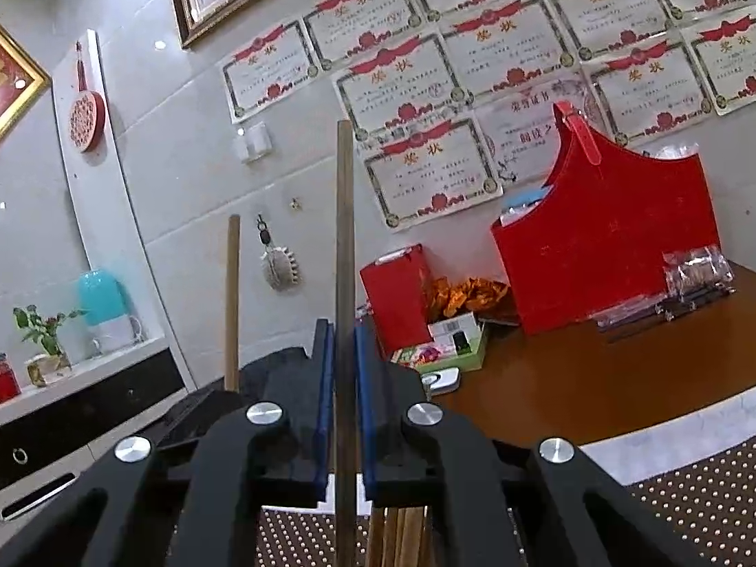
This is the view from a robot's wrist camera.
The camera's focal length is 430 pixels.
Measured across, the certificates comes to 0.265 m.
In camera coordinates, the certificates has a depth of 0.919 m.
